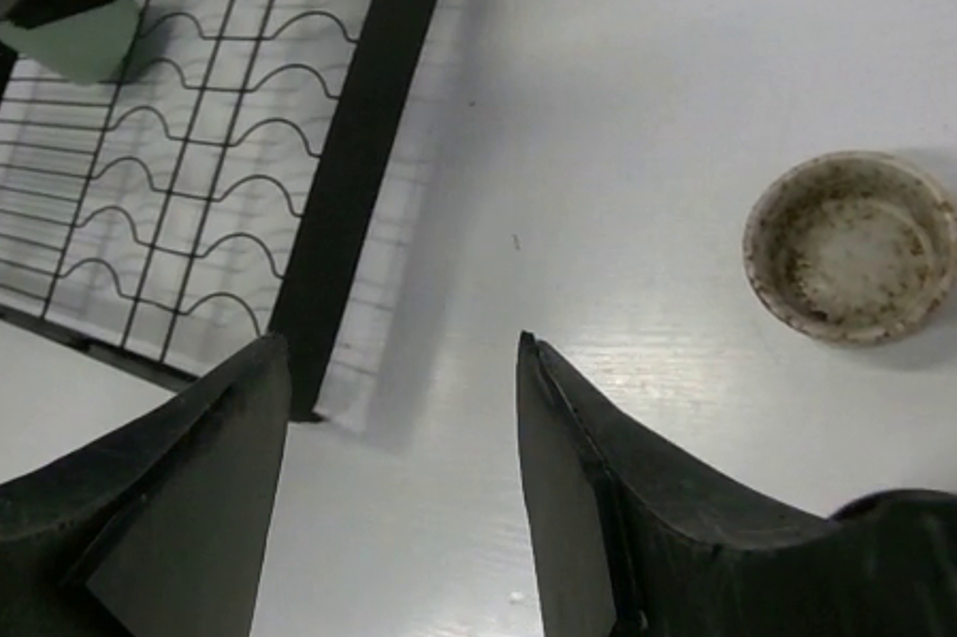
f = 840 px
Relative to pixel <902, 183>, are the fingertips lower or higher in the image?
lower

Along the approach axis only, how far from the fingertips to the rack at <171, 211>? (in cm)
27.8 centimeters

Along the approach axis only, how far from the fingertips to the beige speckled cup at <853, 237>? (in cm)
13.8 centimeters

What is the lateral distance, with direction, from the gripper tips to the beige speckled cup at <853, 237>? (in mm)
174 millimeters right

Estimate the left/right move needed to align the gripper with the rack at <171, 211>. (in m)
0.160 meters left

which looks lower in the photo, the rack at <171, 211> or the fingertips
the fingertips

